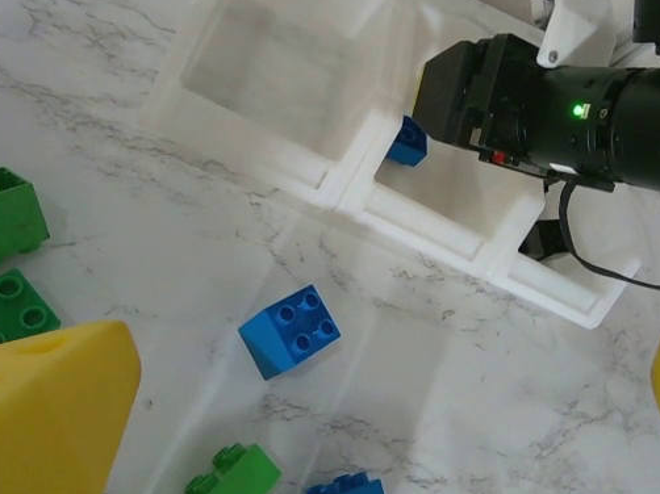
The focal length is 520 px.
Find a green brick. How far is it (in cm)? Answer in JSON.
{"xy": [243, 476], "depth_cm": 21.9}
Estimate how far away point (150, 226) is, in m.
0.278
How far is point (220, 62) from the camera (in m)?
0.354
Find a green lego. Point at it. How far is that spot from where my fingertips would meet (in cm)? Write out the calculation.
Where the fingertips would meet: pixel (395, 351), depth: about 9.5 cm
Green lego: pixel (7, 218), depth: about 22.0 cm
Forward = object depth - fingertip depth = 22.0 - 9.5 = 12.5 cm
Right of the fingertips: about -16.6 cm
Down from the fingertips: about -1.8 cm
Distance = sqrt(forward^2 + right^2 + down^2) = sqrt(12.5^2 + (-16.6)^2 + (-1.8)^2) = 20.9 cm
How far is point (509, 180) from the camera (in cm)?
37.3
